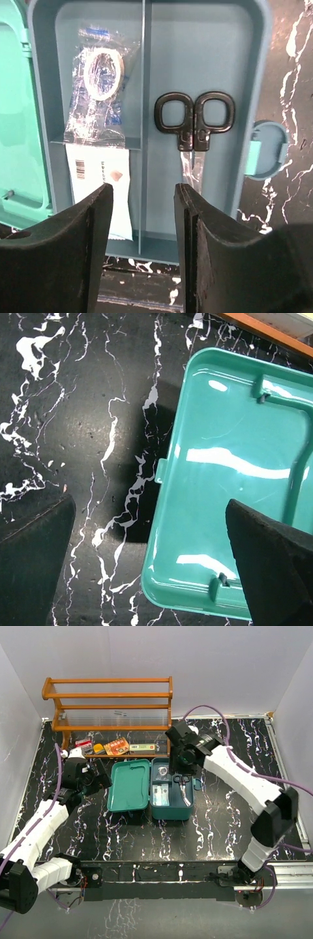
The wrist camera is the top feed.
Question: Would you say the scissors at [195, 121] is less than 6.2in from the gripper's fingertips? (yes/no)
Answer: Yes.

